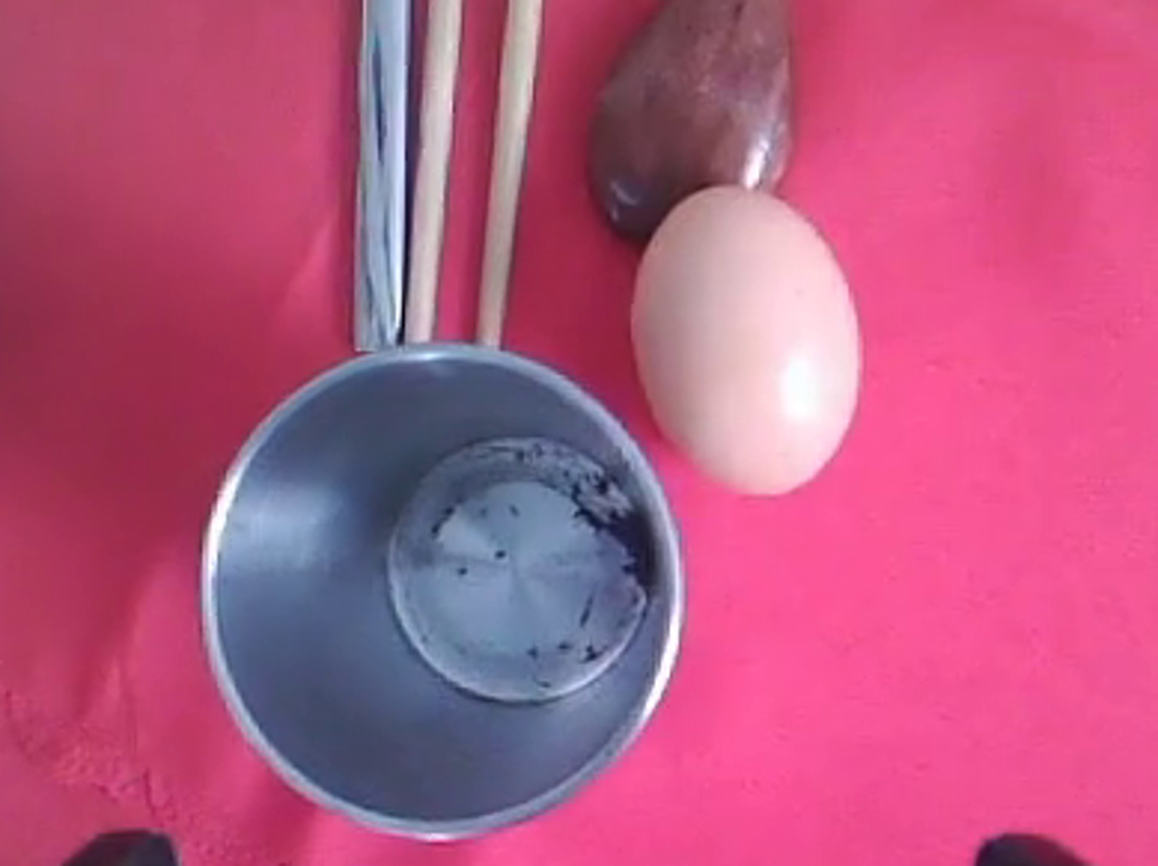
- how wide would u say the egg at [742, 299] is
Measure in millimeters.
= 41
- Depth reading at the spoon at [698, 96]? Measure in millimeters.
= 289
